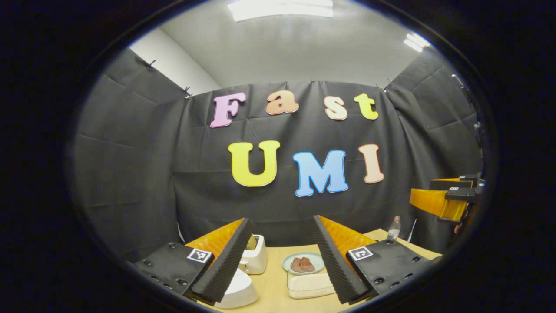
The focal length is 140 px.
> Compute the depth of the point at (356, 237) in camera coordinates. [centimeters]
8.6 centimeters
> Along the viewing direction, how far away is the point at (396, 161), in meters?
0.731 meters
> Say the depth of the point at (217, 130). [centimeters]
97.1 centimeters
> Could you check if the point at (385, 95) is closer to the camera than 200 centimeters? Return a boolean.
true
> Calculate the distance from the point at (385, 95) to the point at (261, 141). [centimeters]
116.5 centimeters
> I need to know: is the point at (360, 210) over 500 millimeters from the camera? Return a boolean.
true
